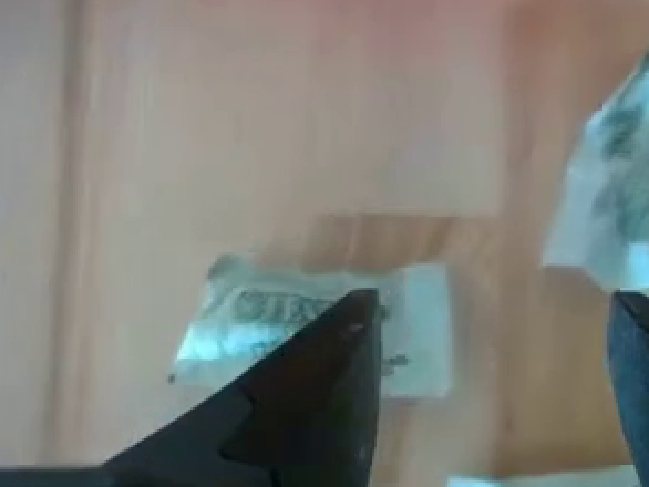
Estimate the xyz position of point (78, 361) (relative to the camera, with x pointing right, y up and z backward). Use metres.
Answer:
(-0.054, -0.026, -0.172)

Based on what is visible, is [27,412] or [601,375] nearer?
[601,375]

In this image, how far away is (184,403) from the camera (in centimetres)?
16.6

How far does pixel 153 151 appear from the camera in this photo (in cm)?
17.1

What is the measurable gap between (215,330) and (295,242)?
0.083ft

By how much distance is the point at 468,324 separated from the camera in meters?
0.154

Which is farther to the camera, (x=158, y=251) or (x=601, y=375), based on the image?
(x=158, y=251)

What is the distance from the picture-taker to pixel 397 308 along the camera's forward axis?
155 mm

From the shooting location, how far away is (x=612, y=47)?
150 mm

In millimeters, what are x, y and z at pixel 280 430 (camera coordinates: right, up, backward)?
(-4, -17, -66)

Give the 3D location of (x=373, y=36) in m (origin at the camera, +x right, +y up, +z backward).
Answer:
(0.011, 0.047, -0.161)

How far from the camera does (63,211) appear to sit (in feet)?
0.572

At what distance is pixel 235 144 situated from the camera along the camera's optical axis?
167 millimetres

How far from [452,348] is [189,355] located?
56mm

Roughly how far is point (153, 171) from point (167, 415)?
5.4cm

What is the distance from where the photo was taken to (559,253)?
14.2cm

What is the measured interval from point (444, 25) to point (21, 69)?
0.329 feet

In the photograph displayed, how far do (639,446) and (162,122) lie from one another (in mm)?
124

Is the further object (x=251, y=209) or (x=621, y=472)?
(x=251, y=209)

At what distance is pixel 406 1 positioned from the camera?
0.525 ft

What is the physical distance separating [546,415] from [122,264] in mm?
99
